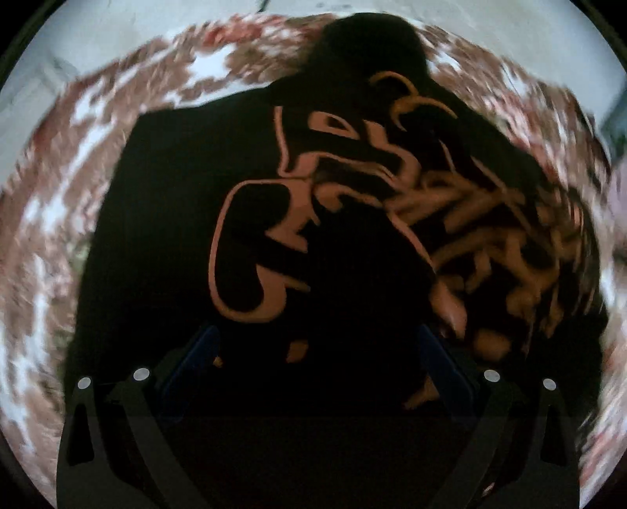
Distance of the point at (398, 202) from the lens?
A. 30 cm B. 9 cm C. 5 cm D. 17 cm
D. 17 cm
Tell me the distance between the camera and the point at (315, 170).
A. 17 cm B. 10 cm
A. 17 cm
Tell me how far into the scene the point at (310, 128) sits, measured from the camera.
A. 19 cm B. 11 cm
A. 19 cm
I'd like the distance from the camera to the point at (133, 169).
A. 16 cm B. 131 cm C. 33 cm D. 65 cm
A. 16 cm
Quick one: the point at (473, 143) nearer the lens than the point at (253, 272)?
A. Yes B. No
B. No
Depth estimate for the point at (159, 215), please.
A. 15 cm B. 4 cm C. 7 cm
A. 15 cm
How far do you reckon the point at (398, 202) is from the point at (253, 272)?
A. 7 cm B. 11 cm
B. 11 cm
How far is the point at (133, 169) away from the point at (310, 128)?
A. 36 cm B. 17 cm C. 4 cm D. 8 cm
B. 17 cm
